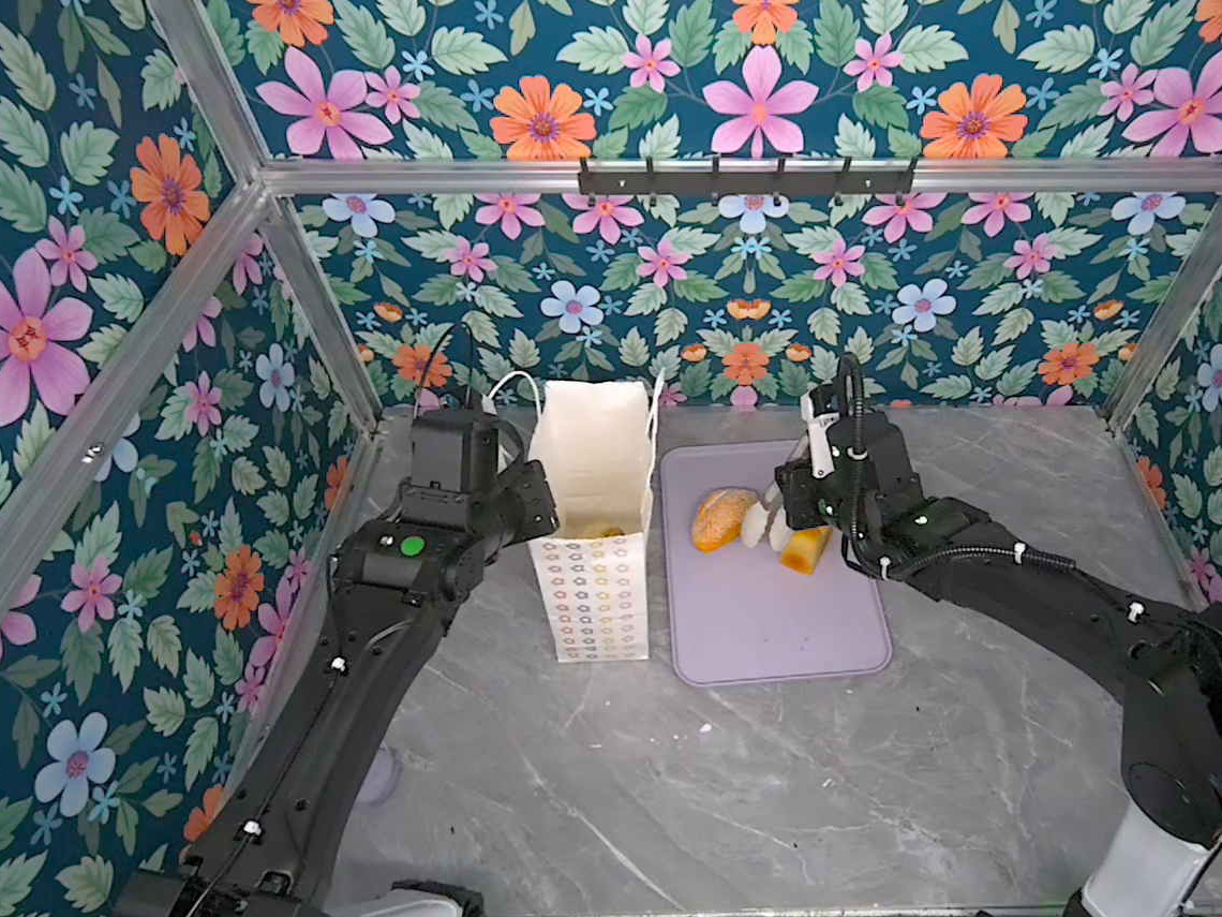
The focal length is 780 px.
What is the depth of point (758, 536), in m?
0.987
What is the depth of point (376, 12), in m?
0.820
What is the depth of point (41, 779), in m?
0.682
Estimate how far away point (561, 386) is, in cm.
88.4
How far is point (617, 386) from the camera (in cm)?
88.3
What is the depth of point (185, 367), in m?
0.868
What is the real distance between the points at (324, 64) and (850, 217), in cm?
63.5
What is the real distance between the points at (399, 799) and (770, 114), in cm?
87.8
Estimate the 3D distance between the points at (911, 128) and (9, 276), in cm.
89.3
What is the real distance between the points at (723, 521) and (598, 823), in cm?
39.2
